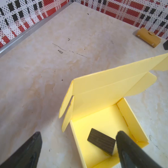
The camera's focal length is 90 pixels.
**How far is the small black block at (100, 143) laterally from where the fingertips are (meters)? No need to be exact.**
Close to 0.05 meters to the right.

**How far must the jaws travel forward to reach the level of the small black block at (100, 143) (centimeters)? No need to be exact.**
The small black block at (100, 143): 8 centimeters.

